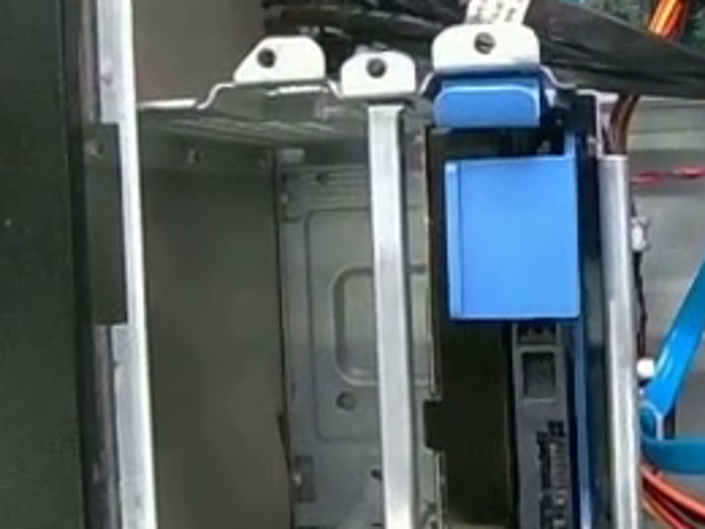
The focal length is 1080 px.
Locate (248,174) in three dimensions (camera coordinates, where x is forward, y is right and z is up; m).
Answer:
(0.309, -0.028, 0.025)

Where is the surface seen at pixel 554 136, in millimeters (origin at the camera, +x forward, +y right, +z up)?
(182, 35, 22)

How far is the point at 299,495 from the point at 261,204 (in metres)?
0.09

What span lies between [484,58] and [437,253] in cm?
3.3

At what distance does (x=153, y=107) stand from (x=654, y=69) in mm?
119

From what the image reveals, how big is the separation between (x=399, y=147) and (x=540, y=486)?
0.202ft

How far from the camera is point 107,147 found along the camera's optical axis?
17.6 cm

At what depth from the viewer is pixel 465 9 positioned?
0.25m

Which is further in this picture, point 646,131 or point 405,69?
point 646,131

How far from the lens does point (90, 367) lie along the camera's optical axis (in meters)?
0.18

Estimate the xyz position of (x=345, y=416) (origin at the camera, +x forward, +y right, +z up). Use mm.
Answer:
(339, -1, -47)

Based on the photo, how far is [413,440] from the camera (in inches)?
7.20

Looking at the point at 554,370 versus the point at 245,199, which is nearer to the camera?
the point at 554,370

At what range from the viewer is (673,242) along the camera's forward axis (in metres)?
0.32

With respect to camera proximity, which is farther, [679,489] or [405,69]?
[679,489]

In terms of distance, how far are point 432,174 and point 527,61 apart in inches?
0.96

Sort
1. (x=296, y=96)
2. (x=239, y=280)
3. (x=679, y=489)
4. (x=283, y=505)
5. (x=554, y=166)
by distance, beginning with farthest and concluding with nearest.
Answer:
1. (x=283, y=505)
2. (x=239, y=280)
3. (x=679, y=489)
4. (x=296, y=96)
5. (x=554, y=166)

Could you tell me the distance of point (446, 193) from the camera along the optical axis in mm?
173

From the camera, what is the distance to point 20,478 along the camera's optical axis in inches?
6.94

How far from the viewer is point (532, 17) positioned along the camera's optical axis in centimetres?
24.0

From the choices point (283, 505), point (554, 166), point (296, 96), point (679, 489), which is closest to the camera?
point (554, 166)

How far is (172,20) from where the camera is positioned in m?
0.24
